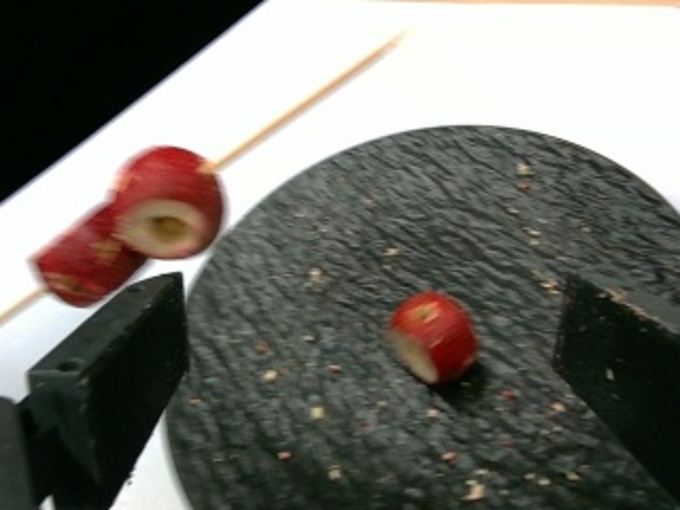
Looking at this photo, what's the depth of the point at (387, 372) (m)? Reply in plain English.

It's 0.178 m away.

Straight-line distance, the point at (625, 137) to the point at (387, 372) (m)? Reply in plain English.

It's about 0.162 m.

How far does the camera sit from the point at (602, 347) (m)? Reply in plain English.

Approximately 0.084 m.

